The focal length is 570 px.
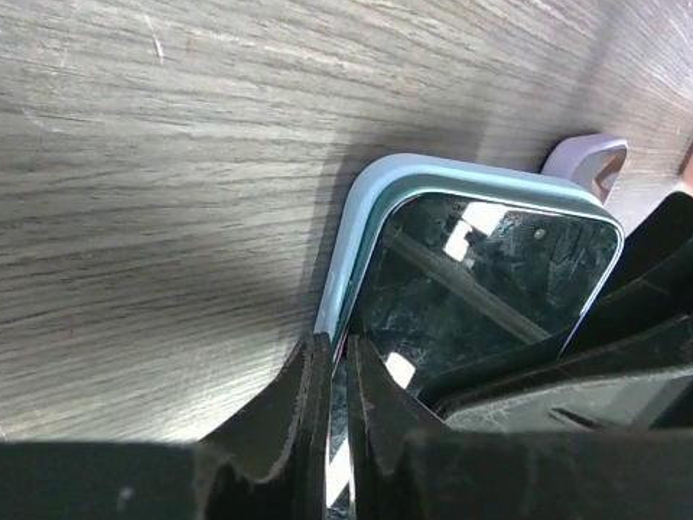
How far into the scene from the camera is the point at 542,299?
0.515 feet

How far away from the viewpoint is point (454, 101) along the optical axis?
0.159 metres

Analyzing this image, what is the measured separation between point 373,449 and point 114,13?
0.229 ft

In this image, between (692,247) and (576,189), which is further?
(692,247)

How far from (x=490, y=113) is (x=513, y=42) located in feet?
0.070

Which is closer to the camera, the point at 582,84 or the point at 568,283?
the point at 568,283

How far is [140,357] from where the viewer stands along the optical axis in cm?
11.6

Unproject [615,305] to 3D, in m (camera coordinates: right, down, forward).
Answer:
(0.090, 0.015, 0.188)

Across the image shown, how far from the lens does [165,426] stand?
13.3cm

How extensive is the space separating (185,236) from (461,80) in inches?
3.55

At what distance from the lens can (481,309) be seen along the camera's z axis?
0.154 metres

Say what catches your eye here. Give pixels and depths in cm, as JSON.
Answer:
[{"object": "screen", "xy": [493, 286], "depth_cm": 15.0}]

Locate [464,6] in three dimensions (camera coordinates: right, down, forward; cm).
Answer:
(2.9, -6.3, 14.1)

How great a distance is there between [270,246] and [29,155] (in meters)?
0.058

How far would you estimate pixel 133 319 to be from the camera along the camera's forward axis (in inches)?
4.34

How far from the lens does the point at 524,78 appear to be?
0.607 ft

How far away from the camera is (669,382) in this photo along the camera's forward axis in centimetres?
17.1

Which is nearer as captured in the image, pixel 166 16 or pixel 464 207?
pixel 166 16
